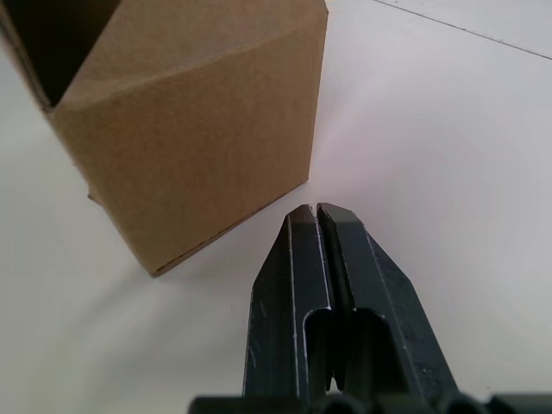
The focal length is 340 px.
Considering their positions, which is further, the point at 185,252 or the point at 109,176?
the point at 185,252

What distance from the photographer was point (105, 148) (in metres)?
0.069

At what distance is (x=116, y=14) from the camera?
0.065 m

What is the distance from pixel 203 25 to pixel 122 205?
46 mm

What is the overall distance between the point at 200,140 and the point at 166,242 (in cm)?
3.6

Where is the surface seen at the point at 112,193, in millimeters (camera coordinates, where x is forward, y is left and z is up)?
(77, 38, 3)

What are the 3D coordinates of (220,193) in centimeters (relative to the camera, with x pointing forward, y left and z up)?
(10.4, 1.7, 0.3)

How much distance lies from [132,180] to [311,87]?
2.32 inches

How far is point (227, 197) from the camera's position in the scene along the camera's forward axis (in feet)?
0.354

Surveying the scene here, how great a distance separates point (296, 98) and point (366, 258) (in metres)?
0.055

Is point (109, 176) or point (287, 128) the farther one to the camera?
point (287, 128)

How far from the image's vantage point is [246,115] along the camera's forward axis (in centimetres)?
9.1

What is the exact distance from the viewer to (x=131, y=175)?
77 mm

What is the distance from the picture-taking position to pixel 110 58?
0.064 m

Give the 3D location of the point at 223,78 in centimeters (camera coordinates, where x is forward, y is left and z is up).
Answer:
(7.9, 1.2, 3.0)

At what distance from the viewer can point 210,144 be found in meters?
0.088

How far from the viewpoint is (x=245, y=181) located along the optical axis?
0.110 metres

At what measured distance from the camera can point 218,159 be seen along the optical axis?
9.4 cm

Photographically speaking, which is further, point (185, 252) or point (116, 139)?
point (185, 252)

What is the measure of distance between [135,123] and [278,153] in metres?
0.051
